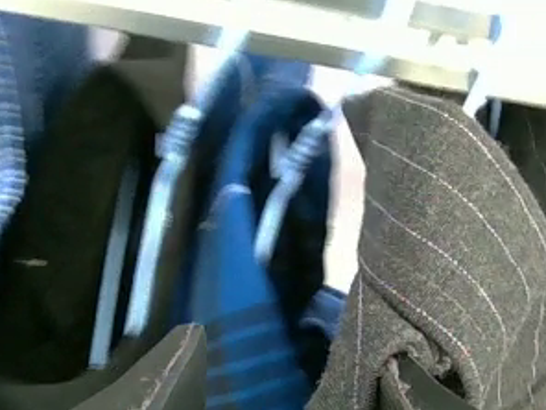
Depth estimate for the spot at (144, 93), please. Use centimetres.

around 27.6 centimetres

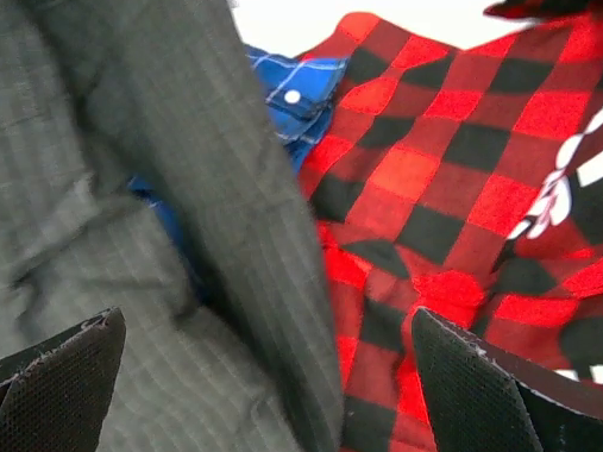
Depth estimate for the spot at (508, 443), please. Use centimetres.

around 8.9 centimetres

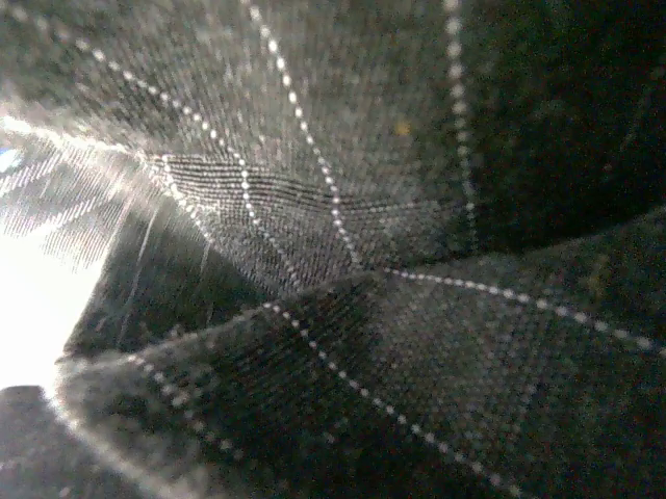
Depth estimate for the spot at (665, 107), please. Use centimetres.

around 6.5 centimetres

